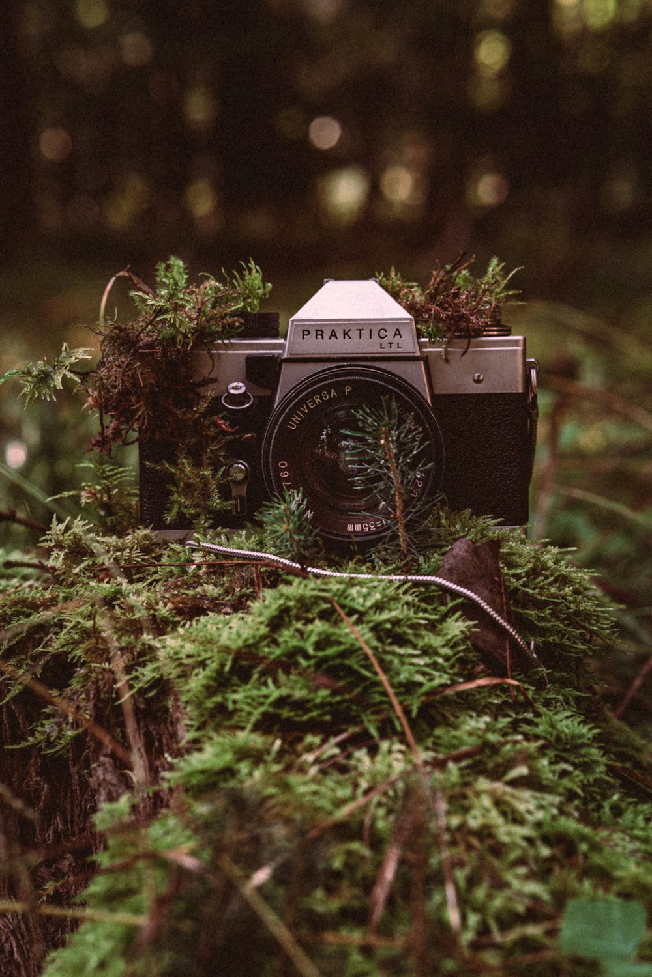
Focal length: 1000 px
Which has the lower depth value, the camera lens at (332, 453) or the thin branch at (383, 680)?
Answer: the thin branch
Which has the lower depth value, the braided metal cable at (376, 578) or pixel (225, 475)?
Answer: the braided metal cable at (376, 578)
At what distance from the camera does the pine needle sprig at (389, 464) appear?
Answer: 34.0 cm
